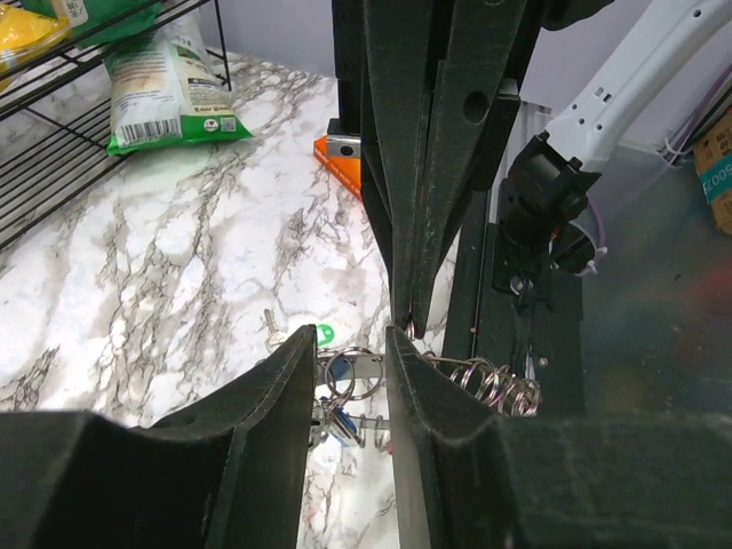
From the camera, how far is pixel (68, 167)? 0.559 m
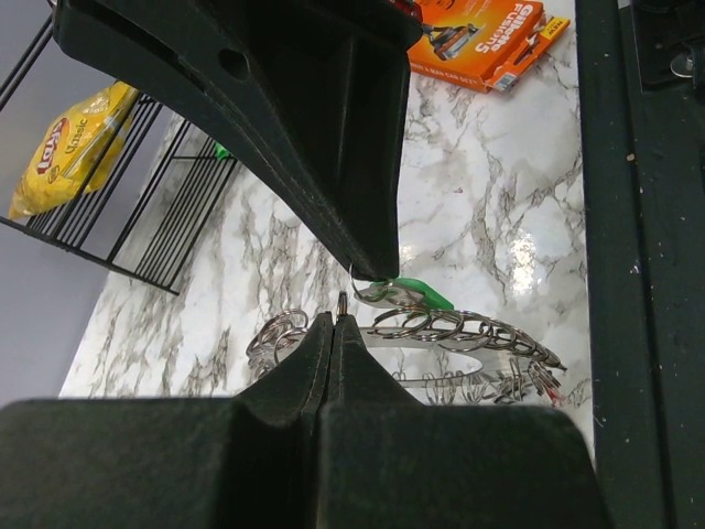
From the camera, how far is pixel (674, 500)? 0.252 m
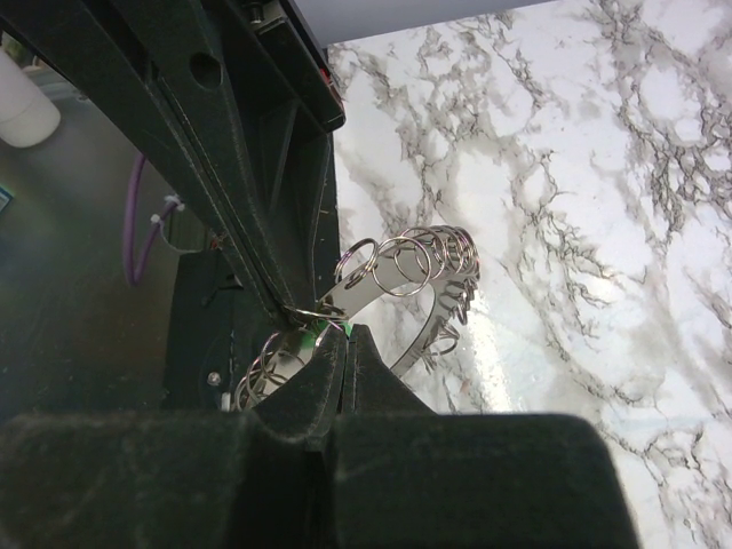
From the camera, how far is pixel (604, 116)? 0.457 m
